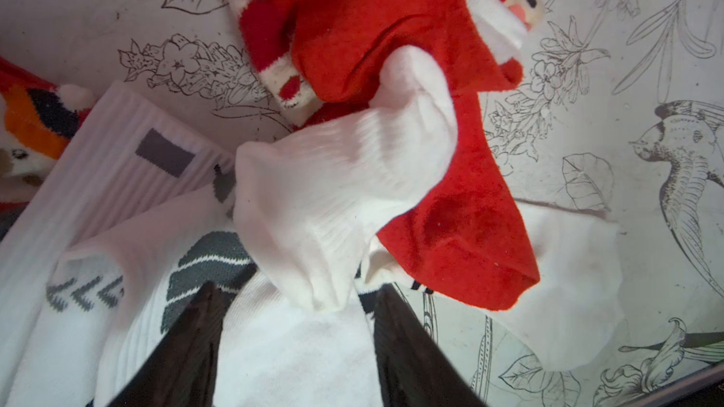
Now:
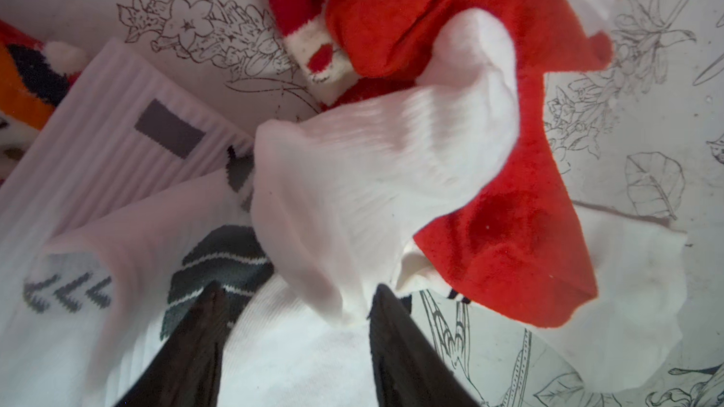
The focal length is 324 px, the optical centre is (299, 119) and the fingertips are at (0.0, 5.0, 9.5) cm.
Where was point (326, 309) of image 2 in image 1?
[301, 298]
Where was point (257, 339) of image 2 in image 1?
[243, 327]
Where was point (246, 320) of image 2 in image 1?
[234, 312]
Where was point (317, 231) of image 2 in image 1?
[291, 233]
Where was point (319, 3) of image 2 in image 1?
[288, 42]
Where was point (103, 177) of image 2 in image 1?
[110, 195]
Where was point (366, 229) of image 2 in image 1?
[333, 229]
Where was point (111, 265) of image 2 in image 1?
[119, 267]
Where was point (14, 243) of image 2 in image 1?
[37, 253]
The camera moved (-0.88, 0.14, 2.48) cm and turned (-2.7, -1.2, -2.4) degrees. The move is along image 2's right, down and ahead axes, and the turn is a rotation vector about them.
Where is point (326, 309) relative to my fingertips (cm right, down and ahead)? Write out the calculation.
In image 1: (301, 298)
Lens distortion: small
Without the rotation = (301, 298) rotated by (2.7, 1.2, 2.4) degrees = (301, 279)
Shift in y = 279 - 309 = -30 px
Pixels from centre = 279 - 119 = 160 px
Depth = (focal length * move down - pixels from centre * move ahead) / shift = (324 * 0.14 - 160 * 2.48) / (-30) = (45.36 - 396.8) / (-30) = -351.44 / (-30) = 11.7 cm
Right of the camera: about 1.0 cm
Down from the camera: about 6.5 cm
From the fingertips = (right, down, depth) - fingertips = (1.0, 6.5, 11.7) - (0.0, 5.0, 9.5) = (1.0, 1.5, 2.2) cm
Between the fingers? no
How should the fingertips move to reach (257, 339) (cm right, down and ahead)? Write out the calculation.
In image 1: (243, 327)
Lens distortion: small
Without the rotation = (243, 327) rotated by (2.7, 1.2, 2.4) degrees = (243, 303)
Shift in y = 303 - 339 = -36 px
Pixels from centre = 303 - 119 = 184 px
Depth = (focal length * move down - pixels from centre * move ahead) / shift = (324 * 0.14 - 184 * 2.48) / (-36) = (45.36 - 456.32) / (-36) = -410.96 / (-36) = 11.4 cm
Right of the camera: about -1.5 cm
Down from the camera: about 7.3 cm
From the fingertips = (right, down, depth) - fingertips = (-1.5, 7.3, 11.4) - (0.0, 5.0, 9.5) = (-1.5, 2.3, 1.9) cm
Between the fingers? no
